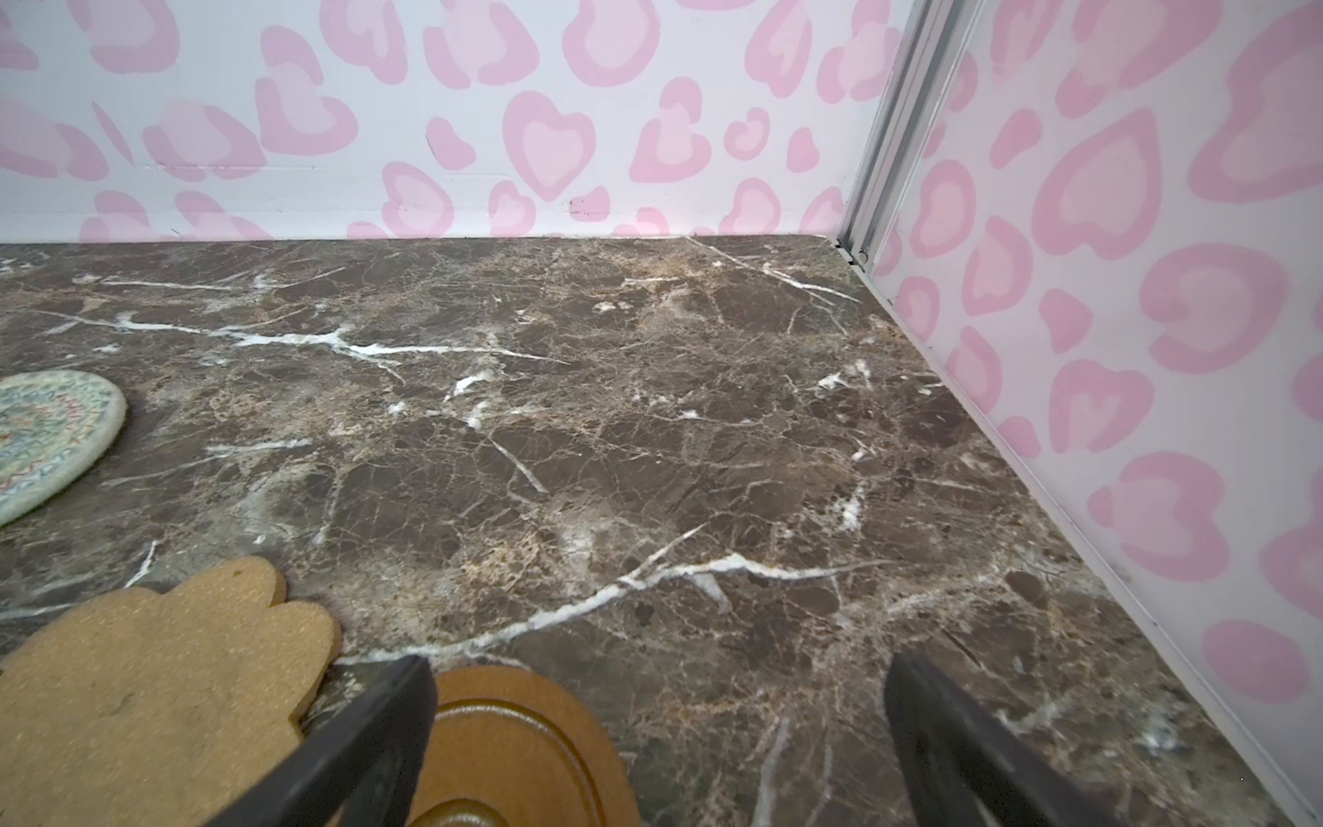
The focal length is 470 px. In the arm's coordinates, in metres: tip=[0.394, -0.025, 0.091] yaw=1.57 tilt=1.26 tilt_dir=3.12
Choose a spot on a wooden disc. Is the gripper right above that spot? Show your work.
Wooden disc: at (521, 762)
Spot straight below the gripper: (641, 771)
Offset right in the image ≈ -0.038 m
Offset up in the image ≈ 0.000 m
Image right, in the arm's axes = (cos(yaw), sin(yaw)) = (cos(1.57), sin(1.57)) = (0.001, 1.000)
Image up, in the arm's axes = (-sin(yaw), cos(yaw)) = (-1.000, 0.001)
Move = offset right · image right + offset up · image up = -0.038 · (0.001, 1.000) + 0.000 · (-1.000, 0.001) = (0.000, -0.038) m
Goal = tip + move = (0.394, -0.025) + (0.000, -0.038) = (0.394, -0.063) m
Length of the move = √(0.000² + (-0.038)²) = 0.038 m
Lined up (within 0.02 m)? 0.038 ≥ 0.02, so no
